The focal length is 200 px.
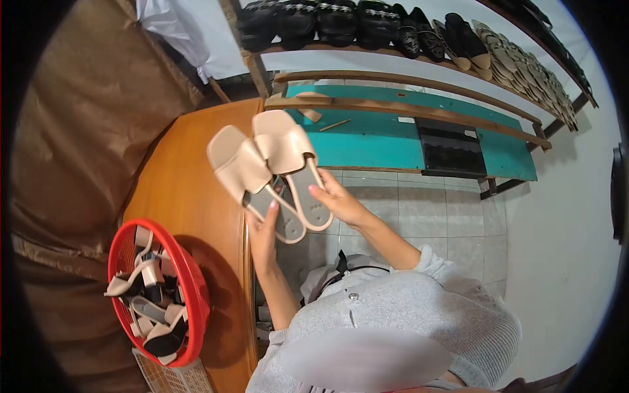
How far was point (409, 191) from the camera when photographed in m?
1.298

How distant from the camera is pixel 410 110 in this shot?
1.920ft

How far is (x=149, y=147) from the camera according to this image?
0.696m

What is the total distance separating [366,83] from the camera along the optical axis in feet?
5.535

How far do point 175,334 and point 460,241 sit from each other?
1657 mm

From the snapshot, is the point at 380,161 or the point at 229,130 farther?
the point at 380,161

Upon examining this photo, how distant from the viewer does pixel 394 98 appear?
827 mm

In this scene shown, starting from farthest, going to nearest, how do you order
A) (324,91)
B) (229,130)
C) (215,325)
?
(324,91)
(215,325)
(229,130)

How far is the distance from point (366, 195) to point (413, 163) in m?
0.599

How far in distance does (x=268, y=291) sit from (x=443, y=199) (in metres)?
1.380

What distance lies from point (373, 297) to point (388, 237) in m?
0.119

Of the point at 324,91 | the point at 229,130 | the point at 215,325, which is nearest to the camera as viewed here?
the point at 229,130

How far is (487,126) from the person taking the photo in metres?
0.536

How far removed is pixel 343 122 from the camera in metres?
0.824

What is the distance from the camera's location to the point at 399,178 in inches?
52.79

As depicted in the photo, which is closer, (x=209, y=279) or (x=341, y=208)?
(x=341, y=208)

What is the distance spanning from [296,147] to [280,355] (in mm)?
323

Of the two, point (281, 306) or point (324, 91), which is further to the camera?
point (324, 91)

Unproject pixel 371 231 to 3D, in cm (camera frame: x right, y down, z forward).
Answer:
(8.4, 6.0, 31.7)

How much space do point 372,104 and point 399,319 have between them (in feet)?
1.980

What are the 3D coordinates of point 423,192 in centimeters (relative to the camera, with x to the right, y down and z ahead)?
(73.4, -1.0, 128.8)

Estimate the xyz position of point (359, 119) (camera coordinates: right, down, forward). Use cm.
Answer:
(17.3, -32.5, 82.0)

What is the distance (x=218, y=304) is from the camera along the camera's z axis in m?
0.526
